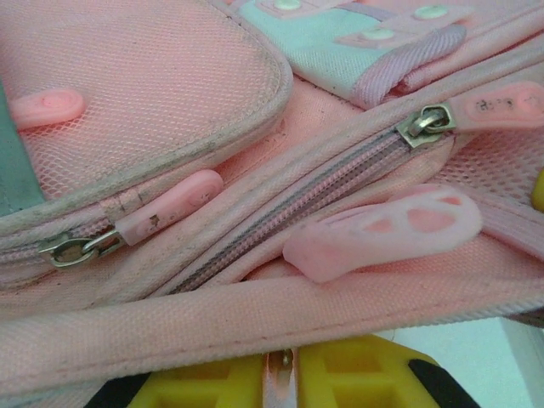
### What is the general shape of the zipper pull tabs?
Elongated with rounded ends

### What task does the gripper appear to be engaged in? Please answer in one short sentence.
The gripper appears to be approaching a bag, possibly to operate one of its zippers.

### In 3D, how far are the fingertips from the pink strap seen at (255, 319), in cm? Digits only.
3.0

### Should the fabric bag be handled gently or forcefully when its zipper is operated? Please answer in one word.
Gently

